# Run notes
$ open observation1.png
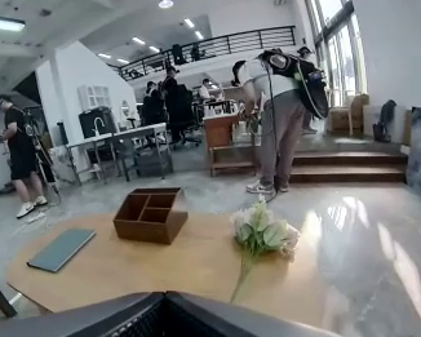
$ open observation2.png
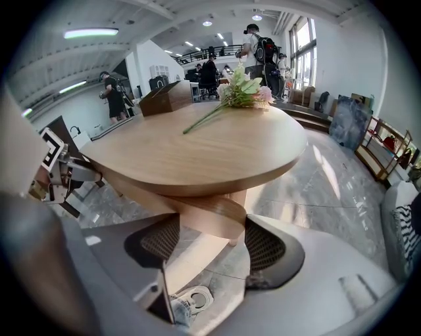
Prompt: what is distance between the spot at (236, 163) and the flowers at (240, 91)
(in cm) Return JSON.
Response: {"estimate_cm": 24.7}

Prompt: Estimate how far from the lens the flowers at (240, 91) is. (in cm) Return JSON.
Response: {"estimate_cm": 21.9}

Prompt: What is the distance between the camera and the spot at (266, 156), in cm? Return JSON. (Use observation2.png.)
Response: {"estimate_cm": 7.9}

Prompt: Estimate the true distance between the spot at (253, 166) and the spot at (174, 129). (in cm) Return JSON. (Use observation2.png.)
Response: {"estimate_cm": 14.0}

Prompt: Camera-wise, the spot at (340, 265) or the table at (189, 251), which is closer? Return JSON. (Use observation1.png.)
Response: {"estimate": "table at (189, 251)"}

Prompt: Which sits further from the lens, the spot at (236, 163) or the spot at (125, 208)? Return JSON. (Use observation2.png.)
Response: {"estimate": "spot at (125, 208)"}

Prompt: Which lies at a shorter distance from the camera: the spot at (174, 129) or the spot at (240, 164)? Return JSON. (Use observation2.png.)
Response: {"estimate": "spot at (240, 164)"}

